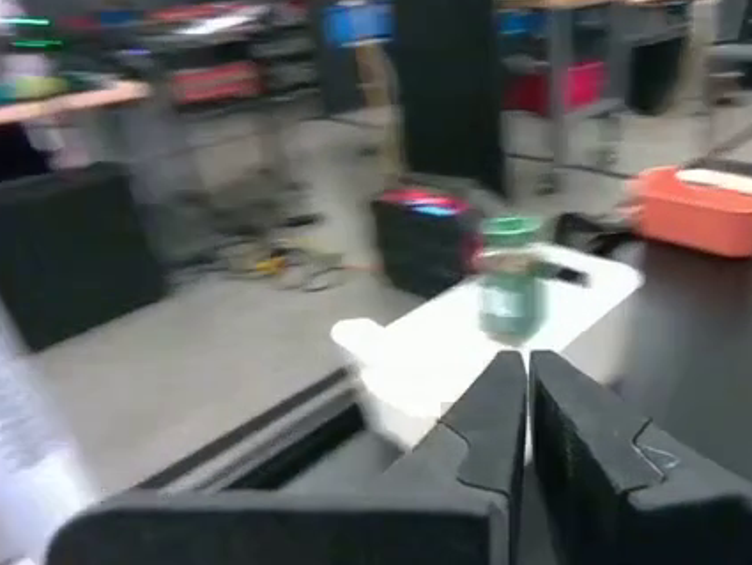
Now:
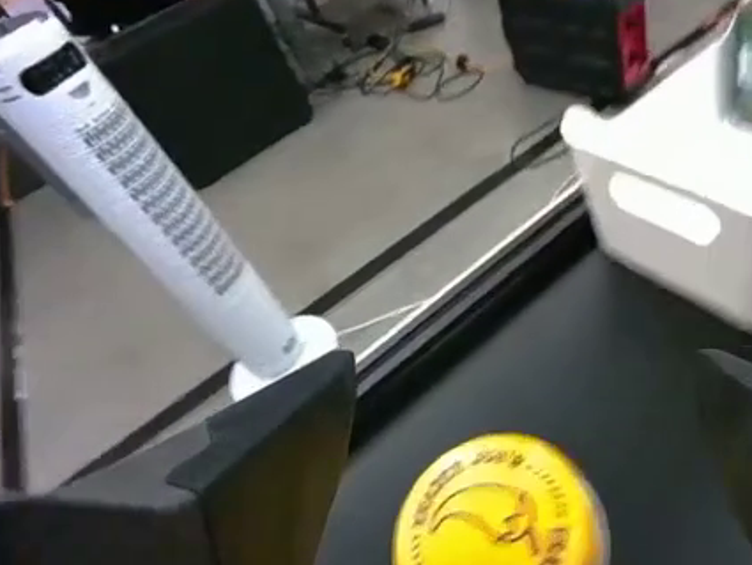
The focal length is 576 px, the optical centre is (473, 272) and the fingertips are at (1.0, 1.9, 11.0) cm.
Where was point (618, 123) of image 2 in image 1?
[388, 330]
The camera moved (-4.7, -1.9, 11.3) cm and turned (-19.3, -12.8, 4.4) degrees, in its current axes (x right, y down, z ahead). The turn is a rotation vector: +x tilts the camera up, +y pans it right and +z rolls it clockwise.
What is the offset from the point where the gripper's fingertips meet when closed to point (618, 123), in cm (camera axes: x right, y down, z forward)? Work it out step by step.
In image 1: (388, 330)
Lens distortion: small
Corrected for the turn = (388, 330) rotated by (19.3, 12.8, -4.4) degrees = (515, 134)
Disparity in x = 515 - 618 = -103 px
Pixels from centre = 515 - 473 = 42 px
Depth = (focal length × move right - pixels from centre × move ahead) / disparity = (576 × (-4.7) - 42 × 11.3) / (-103) = (-2707.2 - 474.6) / (-103) = -3181.8 / (-103) = 30.9 cm
Right of the camera = (x - centre x) × depth / focal length = (618 - 473) × 30.9 / 576 = 7.8 cm
Down from the camera = (y - centre y) × depth / focal length = (123 - 272) × 30.9 / 576 = -8.0 cm
Offset = (right, down, depth) - fingertips = (7.8, -8.0, 30.9) - (1.0, 1.9, 11.0) = (6.8, -9.9, 19.9) cm
If I closed now, would that point be between the fingertips? no
